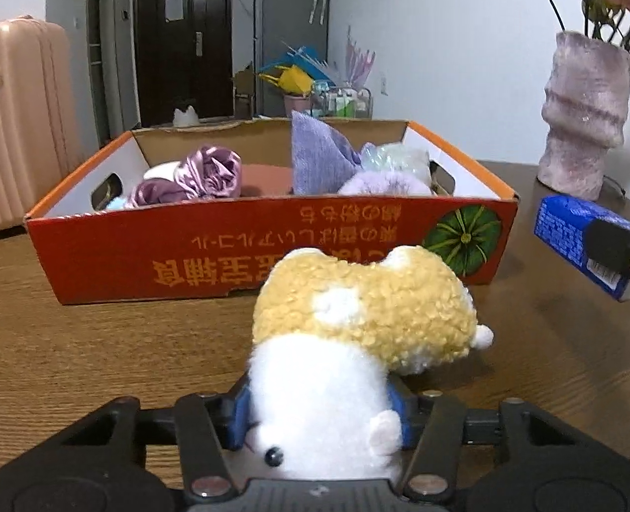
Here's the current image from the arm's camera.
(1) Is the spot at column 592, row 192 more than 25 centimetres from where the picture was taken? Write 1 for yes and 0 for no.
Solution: 1
